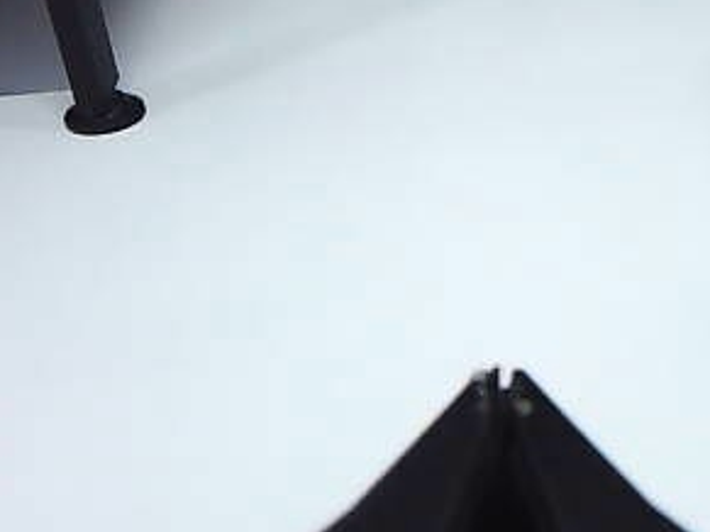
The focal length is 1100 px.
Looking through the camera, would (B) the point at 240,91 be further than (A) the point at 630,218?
Yes

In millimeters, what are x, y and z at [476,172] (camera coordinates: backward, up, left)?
(-371, 32, -41)

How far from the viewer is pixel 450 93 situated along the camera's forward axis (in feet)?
1.37

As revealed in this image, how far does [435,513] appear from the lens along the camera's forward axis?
9.6cm

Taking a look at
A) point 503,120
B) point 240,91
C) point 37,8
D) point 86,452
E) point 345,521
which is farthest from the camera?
point 37,8

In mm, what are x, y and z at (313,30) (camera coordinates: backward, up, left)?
(-477, 101, 18)

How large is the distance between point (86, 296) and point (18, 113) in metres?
0.13

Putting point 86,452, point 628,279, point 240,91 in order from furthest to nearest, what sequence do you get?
point 240,91 > point 628,279 > point 86,452

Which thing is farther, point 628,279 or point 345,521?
point 628,279

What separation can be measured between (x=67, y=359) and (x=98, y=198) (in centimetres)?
8.2

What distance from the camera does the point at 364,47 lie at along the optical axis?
0.46 m

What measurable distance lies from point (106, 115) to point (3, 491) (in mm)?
175

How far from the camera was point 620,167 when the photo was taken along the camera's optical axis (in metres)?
0.36

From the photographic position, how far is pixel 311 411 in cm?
28.8

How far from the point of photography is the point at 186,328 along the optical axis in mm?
320

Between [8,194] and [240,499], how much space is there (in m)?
0.17

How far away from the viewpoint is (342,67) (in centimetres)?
44.5

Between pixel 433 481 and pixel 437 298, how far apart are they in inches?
8.54

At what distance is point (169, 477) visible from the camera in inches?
10.87

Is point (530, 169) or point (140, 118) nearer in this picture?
point (530, 169)

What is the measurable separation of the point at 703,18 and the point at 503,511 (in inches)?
15.17

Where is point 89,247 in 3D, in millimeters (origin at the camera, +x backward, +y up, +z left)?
(-358, 6, 81)

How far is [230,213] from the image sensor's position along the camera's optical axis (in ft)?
1.20
